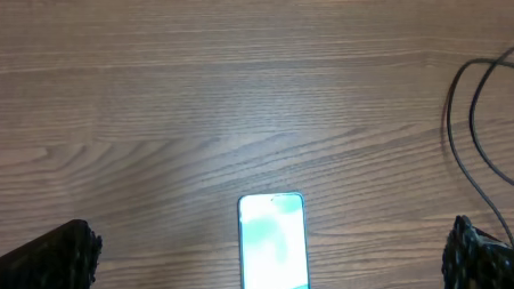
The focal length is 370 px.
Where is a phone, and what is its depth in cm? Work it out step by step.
Pixel: (272, 241)
Endpoints: (240, 257), (307, 253)
Apparent size = sqrt((307 - 240)**2 + (257 - 253)**2) = 67 px
Physical size ~ 7.7 cm
Distance = focal length * physical size / apparent size = 370 * 7.7 / 67 = 42.5 cm
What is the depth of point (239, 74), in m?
0.466
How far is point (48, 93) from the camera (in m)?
0.417
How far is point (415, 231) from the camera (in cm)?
46.6
